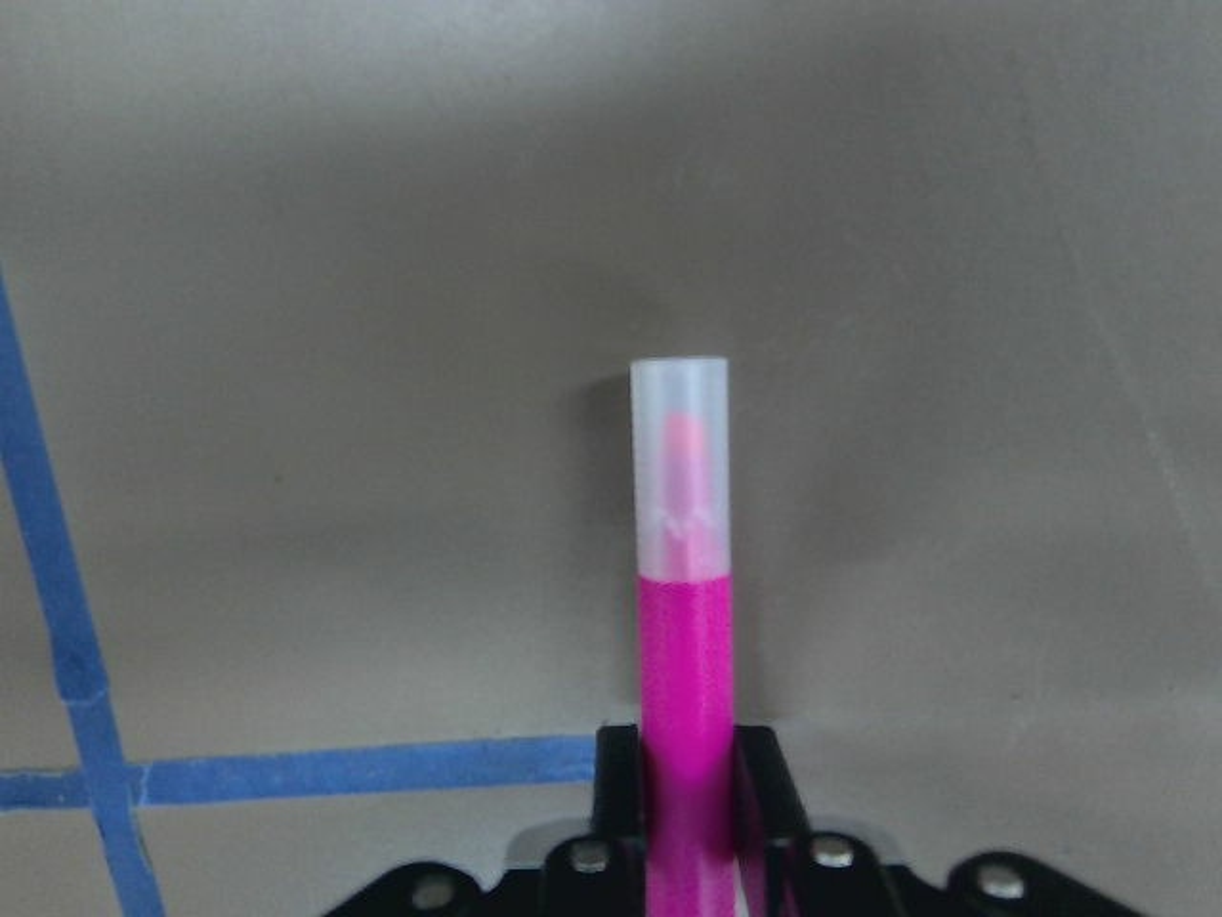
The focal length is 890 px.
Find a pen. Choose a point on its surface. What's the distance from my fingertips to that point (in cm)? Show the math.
Where the fingertips would meet: pixel (684, 779), depth ≈ 16.0 cm
Pen: pixel (680, 444), depth ≈ 14.3 cm
Ahead = object depth - fingertip depth = 14.3 - 16.0 = -1.7 cm
Right of the fingertips ≈ -0.2 cm
Down from the fingertips ≈ -6.0 cm
Straight-line distance = sqrt(ahead^2 + right^2 + down^2) = sqrt((-1.7)^2 + (-0.2)^2 + (-6.0)^2) = 6.2 cm
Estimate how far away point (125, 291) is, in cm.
16.3
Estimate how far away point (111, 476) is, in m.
0.171
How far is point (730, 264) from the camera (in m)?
0.151
